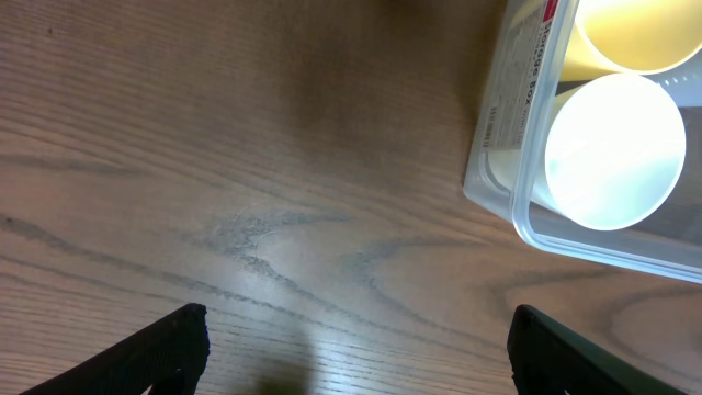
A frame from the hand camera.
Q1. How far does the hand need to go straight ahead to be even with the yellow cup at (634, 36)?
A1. 5.6 inches

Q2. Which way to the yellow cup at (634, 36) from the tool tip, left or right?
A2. Right

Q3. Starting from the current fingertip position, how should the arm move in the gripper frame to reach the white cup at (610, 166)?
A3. 5.3 inches to the right, 0.3 inches up and 4.1 inches forward

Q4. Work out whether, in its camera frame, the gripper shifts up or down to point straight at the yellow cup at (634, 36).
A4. Up

